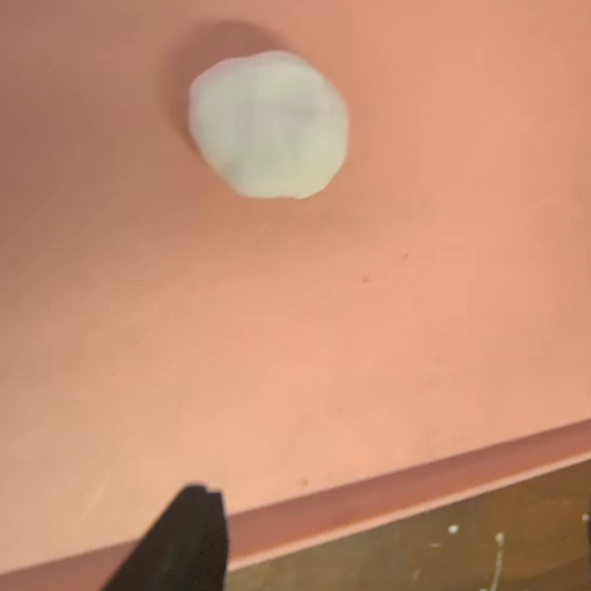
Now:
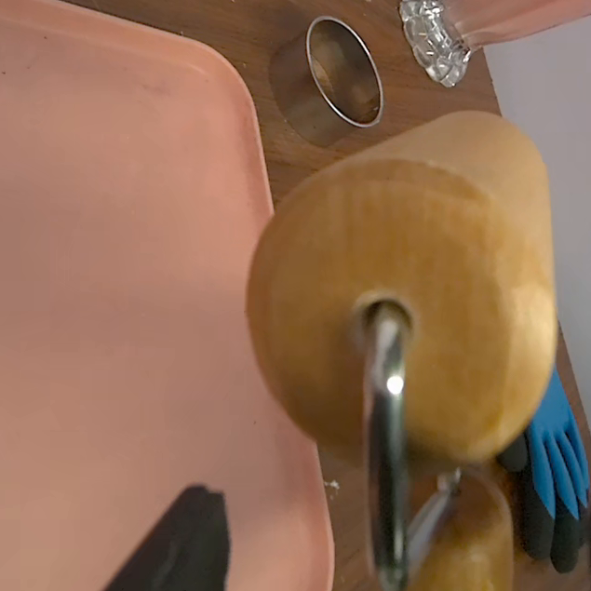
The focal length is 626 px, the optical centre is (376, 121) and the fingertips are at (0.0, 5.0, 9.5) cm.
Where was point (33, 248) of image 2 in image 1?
[471, 5]
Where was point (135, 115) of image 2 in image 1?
out of view
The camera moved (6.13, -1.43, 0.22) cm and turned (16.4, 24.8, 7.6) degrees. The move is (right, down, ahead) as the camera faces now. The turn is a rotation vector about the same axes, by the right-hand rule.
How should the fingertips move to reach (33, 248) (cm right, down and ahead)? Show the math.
Same point in image 1: (471, 5)
Lens distortion: small
With the camera's turn undone = (471, 5) rotated by (-16.4, -24.8, -7.6) degrees = (189, 194)
Parallax in x = 189 - 33 = 156 px
Pixels from centre = 189 - 376 = -187 px
Depth = (focal length · move right - pixels from centre · move ahead) / parallax = (626 · 6.13 - (-187) · 0.22) / 156 = (3837.38 - (-41.14)) / 156 = 3878.52 / 156 = 24.9 cm
Right of the camera ≈ -13.6 cm
Down from the camera ≈ 4.7 cm
Offset = (right, down, depth) - fingertips = (-13.6, 4.7, 24.9) - (0.0, 5.0, 9.5) = (-13.6, -0.3, 15.4) cm
Is that point where the fingertips would close? no
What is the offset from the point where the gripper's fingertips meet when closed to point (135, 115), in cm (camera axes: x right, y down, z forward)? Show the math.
Same point in image 1: out of view, so can't triangulate
Depth by eye ≈ 30.4 cm
Right of the camera = (x - centre x) · depth / focal length = (135 - 376) · 30.4 / 626 = -11.7 cm
Down from the camera = (y - centre y) · depth / focal length = (115 - 121) · 30.4 / 626 = -0.3 cm
Offset = (right, down, depth) - fingertips = (-11.7, -0.3, 30.4) - (0.0, 5.0, 9.5) = (-11.7, -5.3, 20.9) cm
Is that point where the fingertips would close? no
